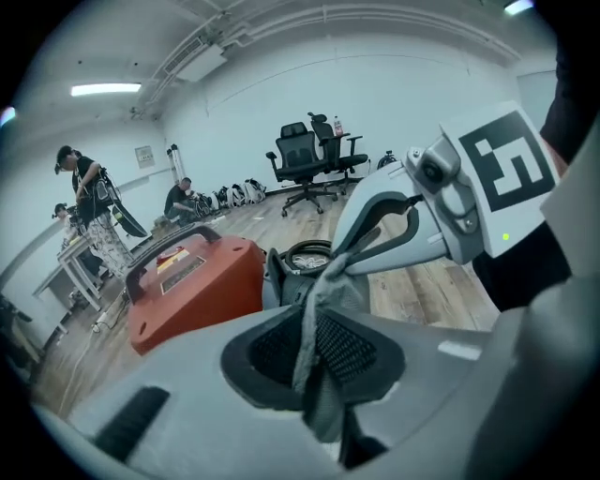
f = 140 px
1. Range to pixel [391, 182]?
0.11 m
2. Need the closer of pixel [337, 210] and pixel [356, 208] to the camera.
pixel [356, 208]
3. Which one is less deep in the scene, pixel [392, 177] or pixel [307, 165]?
pixel [392, 177]
